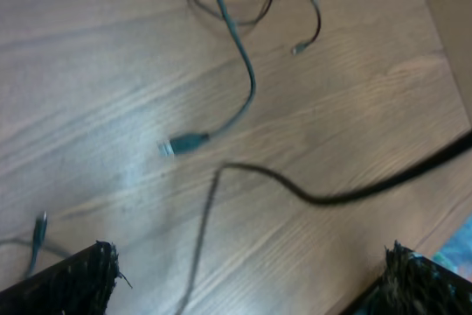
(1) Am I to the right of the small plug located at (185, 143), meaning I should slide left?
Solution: yes
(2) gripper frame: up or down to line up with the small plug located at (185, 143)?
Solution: down
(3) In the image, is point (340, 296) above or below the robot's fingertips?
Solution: below
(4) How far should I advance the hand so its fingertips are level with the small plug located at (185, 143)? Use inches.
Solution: roughly 12.4 inches
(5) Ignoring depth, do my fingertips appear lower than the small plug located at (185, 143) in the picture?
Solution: yes
